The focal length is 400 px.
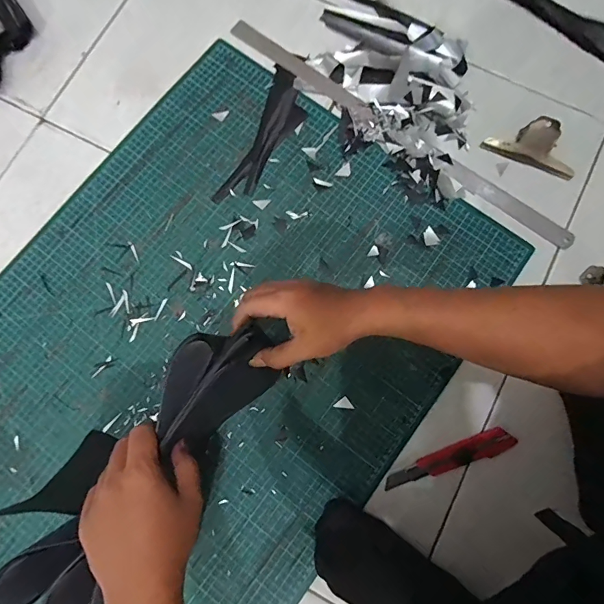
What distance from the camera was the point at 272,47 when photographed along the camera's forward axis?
65.4 cm

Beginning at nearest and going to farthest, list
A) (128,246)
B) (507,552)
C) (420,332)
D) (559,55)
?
(420,332) → (507,552) → (128,246) → (559,55)

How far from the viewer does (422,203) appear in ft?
1.95

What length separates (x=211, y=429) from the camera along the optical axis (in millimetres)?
539

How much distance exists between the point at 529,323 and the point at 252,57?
59.9 centimetres

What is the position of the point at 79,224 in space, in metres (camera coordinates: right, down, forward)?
(-0.332, -0.115, 0.595)

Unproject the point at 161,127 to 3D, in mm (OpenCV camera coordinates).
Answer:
(-220, -273, 623)

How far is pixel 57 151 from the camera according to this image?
628 millimetres

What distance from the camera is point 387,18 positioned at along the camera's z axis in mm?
652

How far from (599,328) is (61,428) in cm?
62.0

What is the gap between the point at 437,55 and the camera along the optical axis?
2.098 feet

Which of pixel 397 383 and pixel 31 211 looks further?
pixel 31 211

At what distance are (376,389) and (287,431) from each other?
0.438 feet

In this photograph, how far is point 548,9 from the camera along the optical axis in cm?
64.0

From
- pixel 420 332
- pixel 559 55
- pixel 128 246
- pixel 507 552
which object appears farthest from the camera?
pixel 559 55

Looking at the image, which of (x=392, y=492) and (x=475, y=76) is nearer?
(x=392, y=492)

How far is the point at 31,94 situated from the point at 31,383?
45.6 centimetres

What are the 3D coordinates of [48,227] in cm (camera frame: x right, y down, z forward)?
(-37.9, -11.1, 59.7)

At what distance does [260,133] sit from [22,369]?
0.49 meters

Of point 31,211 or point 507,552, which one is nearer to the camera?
point 507,552

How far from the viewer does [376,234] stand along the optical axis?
0.59 metres

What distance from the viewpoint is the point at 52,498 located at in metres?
0.46

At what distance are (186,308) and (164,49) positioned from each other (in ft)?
1.40
